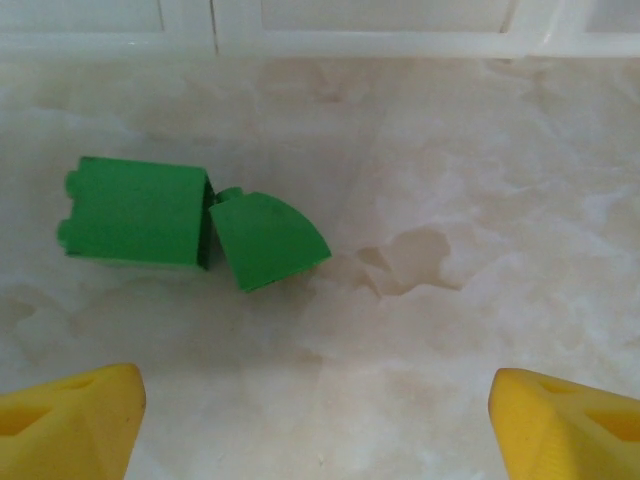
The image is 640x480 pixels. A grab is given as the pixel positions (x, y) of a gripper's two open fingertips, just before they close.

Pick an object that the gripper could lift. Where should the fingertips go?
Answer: [[192, 306], [223, 163]]

